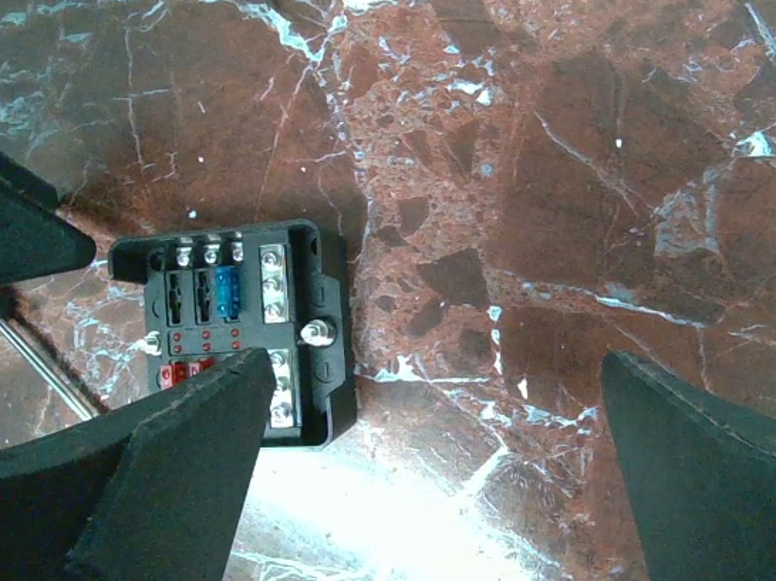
end effector approach offset of the blue fuse at 226,274 ... 58 mm
the blue fuse at 226,274 horizontal side vs hand ... left
